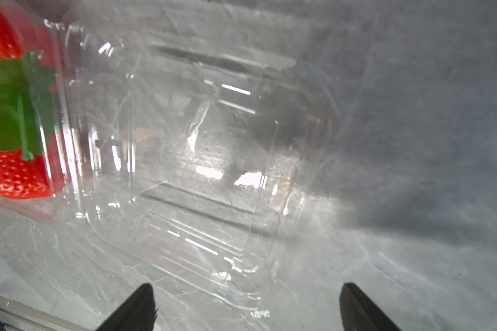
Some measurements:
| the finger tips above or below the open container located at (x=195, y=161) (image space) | Below |
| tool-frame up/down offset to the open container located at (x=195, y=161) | 34 mm up |
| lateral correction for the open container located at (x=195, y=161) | Left |
